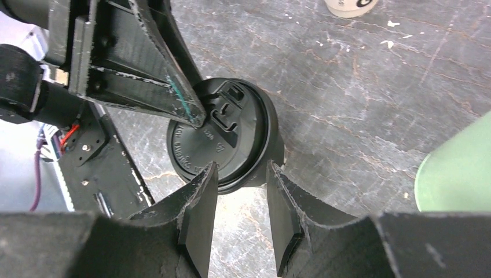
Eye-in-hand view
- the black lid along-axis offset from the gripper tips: 30 millimeters
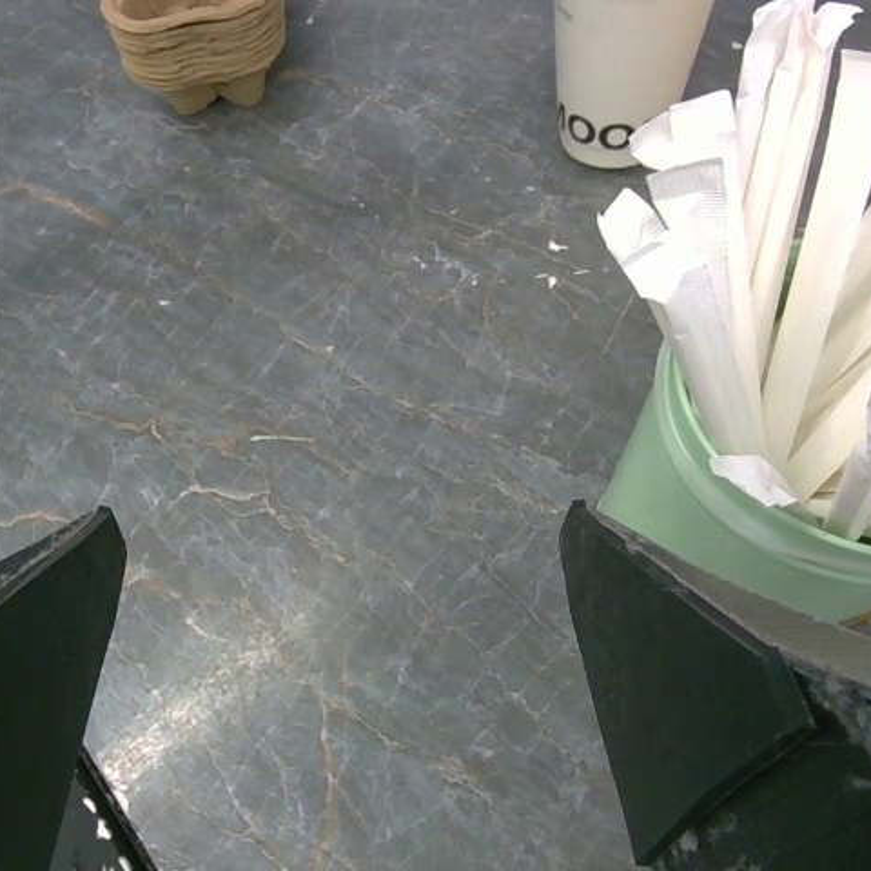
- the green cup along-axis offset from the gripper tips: 24 millimeters
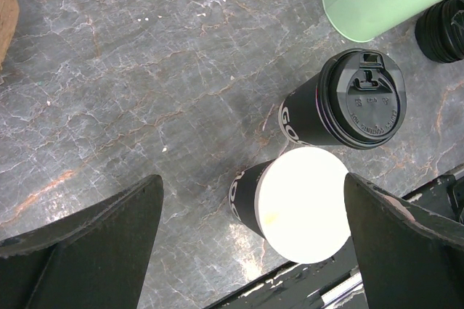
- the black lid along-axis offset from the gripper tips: 126 millimeters
